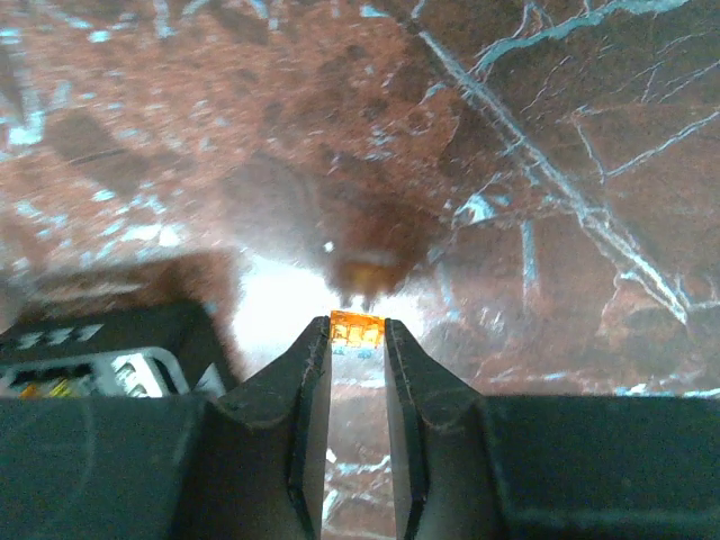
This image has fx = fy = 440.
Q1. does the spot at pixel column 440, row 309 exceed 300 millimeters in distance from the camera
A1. No.

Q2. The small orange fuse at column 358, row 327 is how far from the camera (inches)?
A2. Maybe 5.5 inches.

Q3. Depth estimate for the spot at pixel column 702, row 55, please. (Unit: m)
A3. About 0.122 meters from the camera.

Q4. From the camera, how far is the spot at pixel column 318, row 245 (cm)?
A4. Its depth is about 15.4 centimeters.

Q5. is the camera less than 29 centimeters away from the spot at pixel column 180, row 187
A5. Yes.

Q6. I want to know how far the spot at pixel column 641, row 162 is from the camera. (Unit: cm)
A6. Its depth is about 13.6 centimeters.

